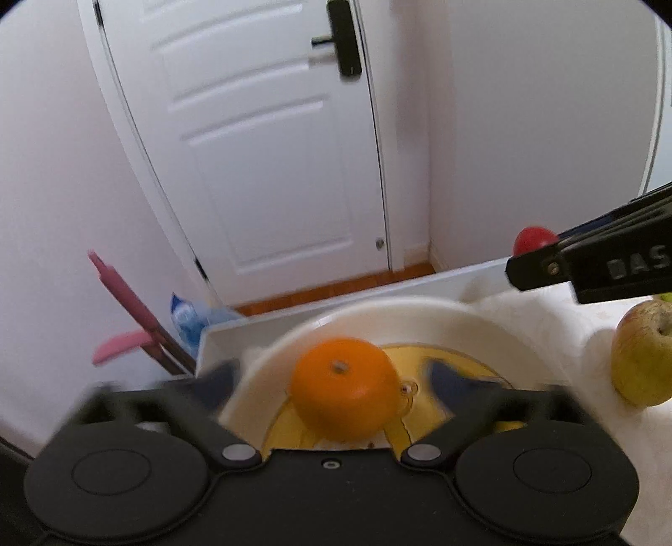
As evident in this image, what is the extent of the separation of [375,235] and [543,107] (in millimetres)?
874

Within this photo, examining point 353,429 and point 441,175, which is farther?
point 441,175

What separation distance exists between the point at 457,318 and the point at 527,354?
5.2cm

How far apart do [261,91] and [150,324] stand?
2.652ft

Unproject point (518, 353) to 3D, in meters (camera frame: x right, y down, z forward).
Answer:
(0.114, 0.038, 0.165)

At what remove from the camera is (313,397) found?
14.8 cm

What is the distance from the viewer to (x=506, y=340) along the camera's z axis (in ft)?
0.561

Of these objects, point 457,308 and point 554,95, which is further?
point 554,95

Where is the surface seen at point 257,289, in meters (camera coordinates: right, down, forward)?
(-0.323, -0.010, 1.338)

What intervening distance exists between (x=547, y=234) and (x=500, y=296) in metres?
0.096

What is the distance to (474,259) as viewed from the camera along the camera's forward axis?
94.2 centimetres

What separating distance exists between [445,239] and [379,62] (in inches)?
27.31

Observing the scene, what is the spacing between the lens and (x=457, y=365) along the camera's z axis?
0.189 metres

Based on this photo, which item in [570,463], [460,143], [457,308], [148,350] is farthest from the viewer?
[460,143]

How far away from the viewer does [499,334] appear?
17.4 cm

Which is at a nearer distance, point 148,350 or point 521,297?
point 521,297

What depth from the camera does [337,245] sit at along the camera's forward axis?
1.253 metres

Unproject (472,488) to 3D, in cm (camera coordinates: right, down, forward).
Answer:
(2.7, 3.7, 4.7)

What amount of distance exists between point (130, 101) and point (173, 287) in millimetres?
692

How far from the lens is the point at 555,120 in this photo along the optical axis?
401 mm

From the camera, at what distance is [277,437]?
17.0 cm

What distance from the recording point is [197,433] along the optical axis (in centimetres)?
6.6

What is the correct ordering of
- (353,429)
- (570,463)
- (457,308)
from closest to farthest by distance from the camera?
(570,463) → (353,429) → (457,308)
